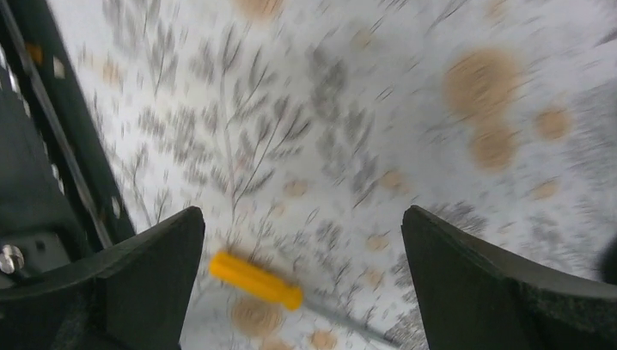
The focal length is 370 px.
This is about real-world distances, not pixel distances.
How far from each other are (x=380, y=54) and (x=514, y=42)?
0.259ft

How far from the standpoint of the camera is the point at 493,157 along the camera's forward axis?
24.0 centimetres

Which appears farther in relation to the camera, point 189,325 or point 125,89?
point 189,325

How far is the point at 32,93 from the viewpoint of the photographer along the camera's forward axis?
21.8cm

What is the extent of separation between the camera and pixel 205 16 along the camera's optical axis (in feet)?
0.67

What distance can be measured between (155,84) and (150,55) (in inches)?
0.66

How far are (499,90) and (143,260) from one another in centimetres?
21.8

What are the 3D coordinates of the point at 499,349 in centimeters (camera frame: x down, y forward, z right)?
(3.6, 7.6, 3.9)

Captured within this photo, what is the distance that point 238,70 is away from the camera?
216mm

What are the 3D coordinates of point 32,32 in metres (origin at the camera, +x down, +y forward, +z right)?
(-0.082, 0.207, -0.158)

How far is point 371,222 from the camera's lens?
25.4cm

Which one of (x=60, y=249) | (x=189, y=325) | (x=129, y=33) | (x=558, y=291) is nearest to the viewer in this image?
(x=558, y=291)

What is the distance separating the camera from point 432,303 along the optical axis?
0.12m

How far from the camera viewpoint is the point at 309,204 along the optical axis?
24.8cm

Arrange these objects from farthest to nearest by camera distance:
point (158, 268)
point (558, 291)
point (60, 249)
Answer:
point (60, 249), point (158, 268), point (558, 291)

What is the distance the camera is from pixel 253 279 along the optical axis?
25.0 centimetres

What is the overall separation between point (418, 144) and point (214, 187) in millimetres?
134

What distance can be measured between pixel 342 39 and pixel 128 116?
136 mm

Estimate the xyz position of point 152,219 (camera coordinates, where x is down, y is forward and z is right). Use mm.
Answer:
(30, 249, -105)

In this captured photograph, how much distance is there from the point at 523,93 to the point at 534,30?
0.118 feet

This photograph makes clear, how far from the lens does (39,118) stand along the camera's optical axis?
222 millimetres

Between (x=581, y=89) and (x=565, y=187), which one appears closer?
(x=581, y=89)
